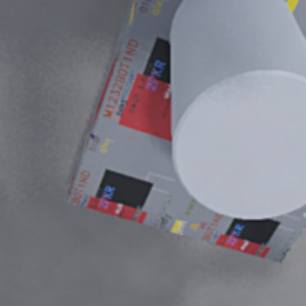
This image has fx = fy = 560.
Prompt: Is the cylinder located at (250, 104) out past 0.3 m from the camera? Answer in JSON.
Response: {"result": false}

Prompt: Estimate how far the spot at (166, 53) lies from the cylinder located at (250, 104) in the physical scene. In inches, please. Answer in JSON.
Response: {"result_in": 3.1}

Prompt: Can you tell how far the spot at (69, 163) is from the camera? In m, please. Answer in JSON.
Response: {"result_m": 0.281}

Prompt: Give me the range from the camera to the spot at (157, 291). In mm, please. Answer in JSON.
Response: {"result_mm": 330}

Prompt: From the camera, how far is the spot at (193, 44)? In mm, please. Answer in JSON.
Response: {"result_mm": 155}

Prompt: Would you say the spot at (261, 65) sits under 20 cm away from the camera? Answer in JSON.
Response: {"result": true}

